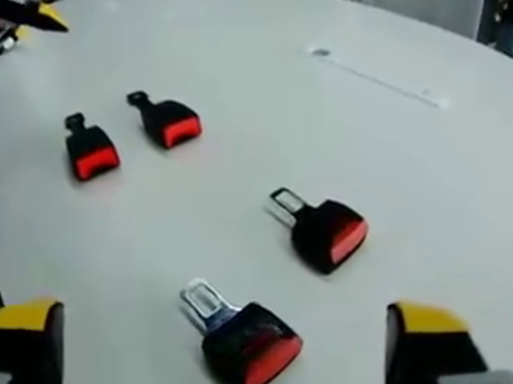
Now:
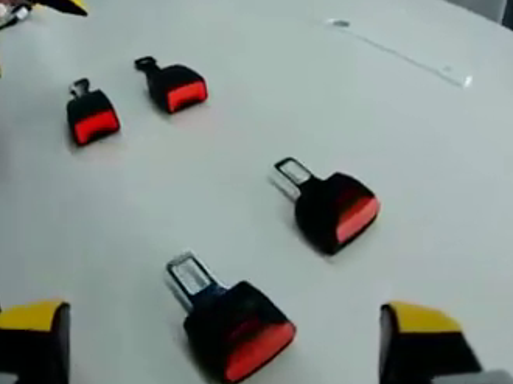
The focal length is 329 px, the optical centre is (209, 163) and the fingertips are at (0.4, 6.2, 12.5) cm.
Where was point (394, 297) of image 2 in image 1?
[399, 299]
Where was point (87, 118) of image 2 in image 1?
[88, 155]
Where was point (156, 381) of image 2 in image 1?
out of view
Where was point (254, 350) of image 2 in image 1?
[266, 363]
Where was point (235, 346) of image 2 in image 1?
[249, 360]
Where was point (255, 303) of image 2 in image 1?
[265, 321]
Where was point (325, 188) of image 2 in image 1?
[318, 215]
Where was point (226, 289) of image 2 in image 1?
[236, 311]
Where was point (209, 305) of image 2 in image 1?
[222, 326]
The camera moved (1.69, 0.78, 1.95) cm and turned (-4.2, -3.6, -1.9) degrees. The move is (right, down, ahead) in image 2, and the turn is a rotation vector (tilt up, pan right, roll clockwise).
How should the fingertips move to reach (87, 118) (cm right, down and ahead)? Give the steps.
Same point in image 1: (88, 155)
Lens distortion: small
Corrected for the turn = (88, 155) rotated by (4.2, 3.6, 1.9) degrees = (111, 128)
Parallax in x = 111 − 87 = 24 px
Pixels from centre = 111 − 209 = -98 px
Depth = (focal length × move right − pixels from centre × move ahead) ÷ parallax = (329 × 1.69 − (-98) × 1.95) ÷ 24 = (556.01 − (-191.1)) ÷ 24 = 747.11 ÷ 24 = 31.1 cm
Right of the camera ≈ -12.2 cm
Down from the camera ≈ -4.4 cm
Offset = (right, down, depth) − fingertips = (-12.2, -4.4, 31.1) − (0.4, 6.2, 12.5) = (-12.6, -10.6, 18.6) cm
Between the fingers? no
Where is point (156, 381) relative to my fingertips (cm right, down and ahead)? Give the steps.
Same point in image 1: out of view, so can't triangulate
Depth by eye ≈ 15.8 cm
Right of the camera ≈ -3.1 cm
Down from the camera ≈ 12.6 cm
Offset = (right, down, depth) − fingertips = (-3.1, 12.6, 15.8) − (0.4, 6.2, 12.5) = (-3.5, 6.4, 3.3) cm
Between the fingers? no
